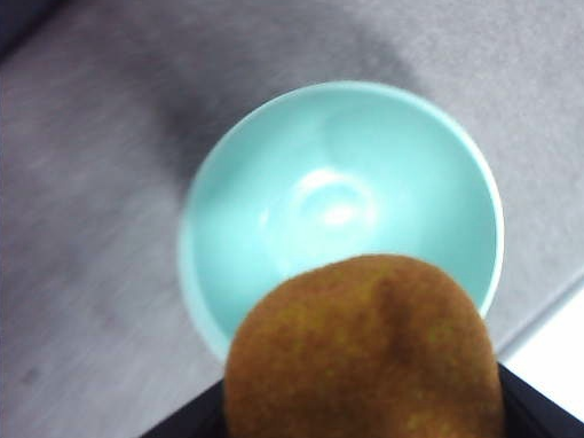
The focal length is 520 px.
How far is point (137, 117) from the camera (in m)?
0.230
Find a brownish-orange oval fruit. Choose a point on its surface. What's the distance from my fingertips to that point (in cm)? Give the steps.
Where the fingertips would meet: at (374, 378), depth: about 12.3 cm
Brownish-orange oval fruit: at (365, 413), depth: about 8.8 cm
Forward = object depth - fingertip depth = 8.8 - 12.3 = -3.5 cm
Right of the fingertips: about -0.2 cm
Down from the fingertips: about -0.3 cm
Distance = sqrt(forward^2 + right^2 + down^2) = sqrt((-3.5)^2 + (-0.2)^2 + (-0.3)^2) = 3.5 cm
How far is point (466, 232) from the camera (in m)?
0.220
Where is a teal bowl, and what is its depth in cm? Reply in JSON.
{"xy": [340, 170], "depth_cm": 24.3}
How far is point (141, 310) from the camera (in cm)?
24.6
